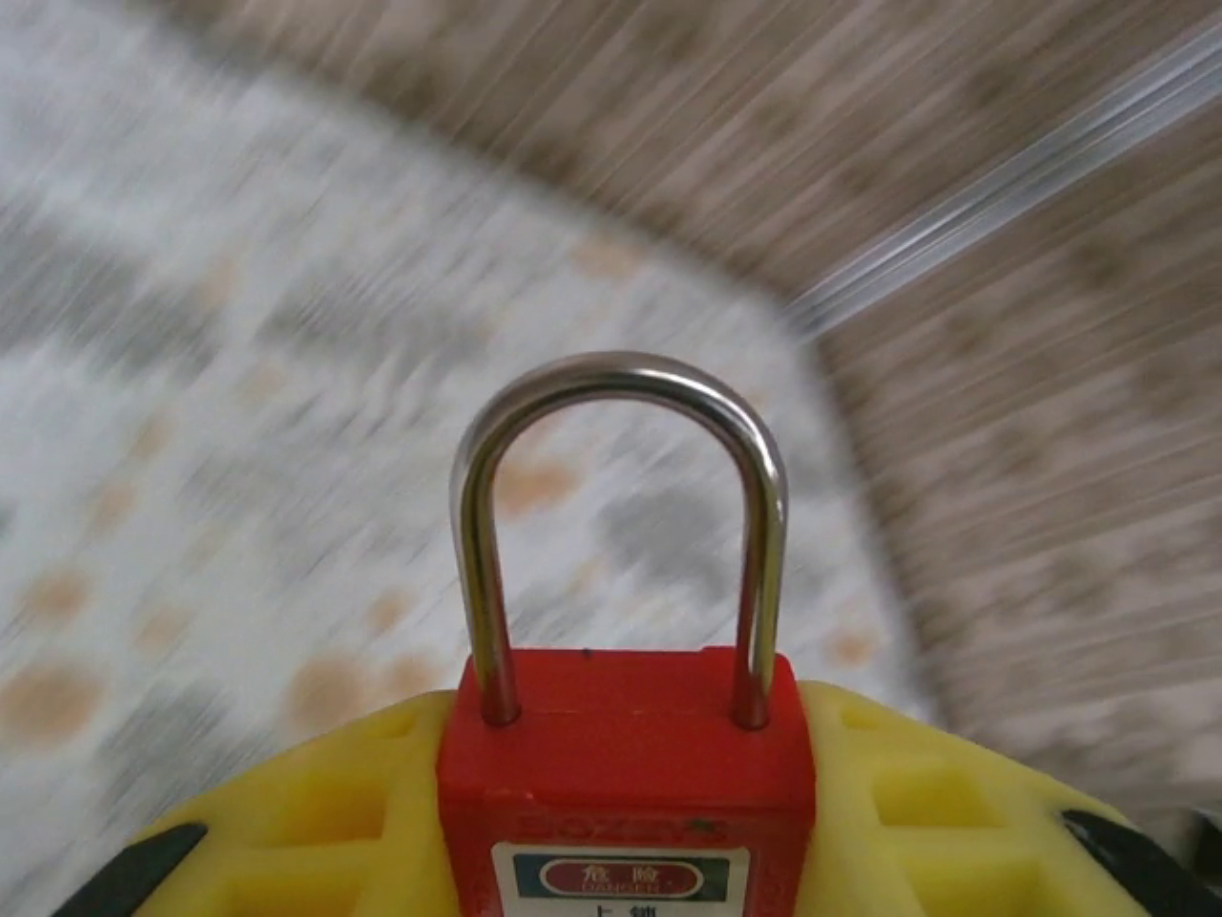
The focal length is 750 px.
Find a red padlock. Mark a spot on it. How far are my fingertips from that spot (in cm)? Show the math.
Where the fingertips would meet: pixel (631, 732), depth ≈ 9.4 cm
Red padlock: pixel (638, 791), depth ≈ 7.0 cm
Ahead = object depth - fingertip depth = 7.0 - 9.4 = -2.4 cm
Right of the fingertips ≈ 0.0 cm
Down from the fingertips ≈ -0.3 cm
Total distance = sqrt(ahead^2 + right^2 + down^2) = sqrt((-2.4)^2 + 0.0^2 + (-0.3)^2) = 2.4 cm
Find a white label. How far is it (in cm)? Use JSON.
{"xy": [545, 879], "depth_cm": 5.6}
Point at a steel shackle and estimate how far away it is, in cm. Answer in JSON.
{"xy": [592, 377], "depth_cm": 6.2}
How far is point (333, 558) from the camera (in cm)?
36.9
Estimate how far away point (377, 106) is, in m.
0.536
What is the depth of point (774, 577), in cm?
7.3
